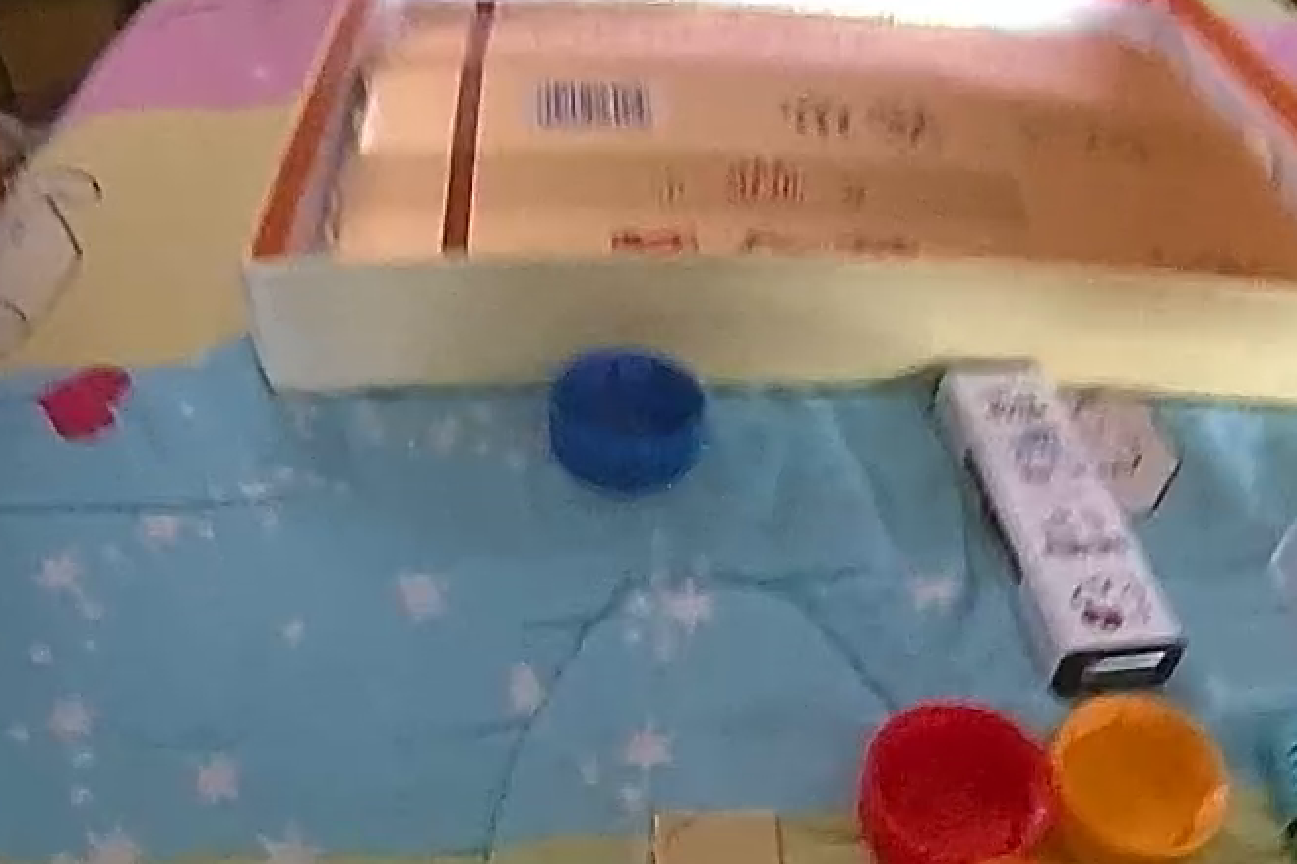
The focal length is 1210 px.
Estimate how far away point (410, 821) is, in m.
0.182
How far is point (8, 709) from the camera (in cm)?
19.1
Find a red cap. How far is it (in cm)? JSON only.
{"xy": [949, 790], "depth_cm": 18.3}
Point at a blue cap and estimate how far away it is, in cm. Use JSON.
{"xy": [620, 408], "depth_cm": 23.7}
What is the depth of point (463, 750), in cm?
19.1
